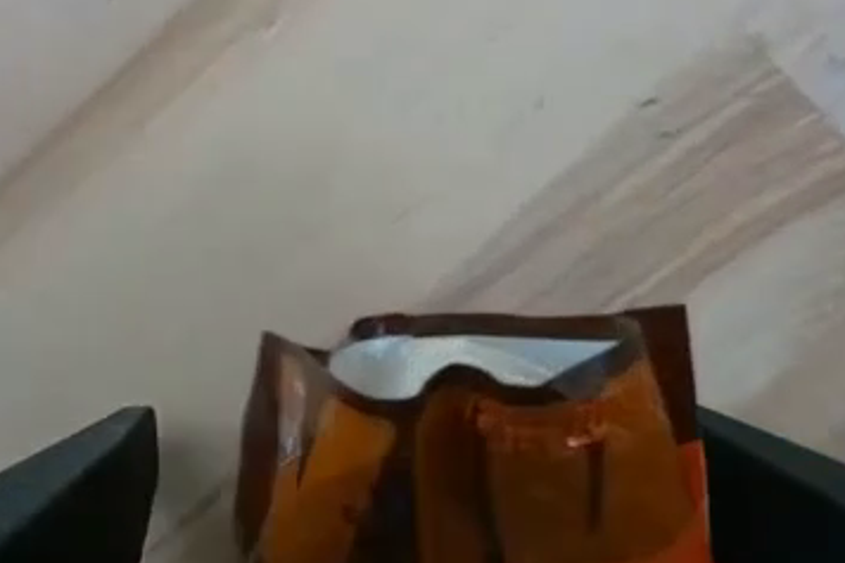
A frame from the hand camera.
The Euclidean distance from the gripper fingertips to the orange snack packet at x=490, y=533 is 1.3 inches.
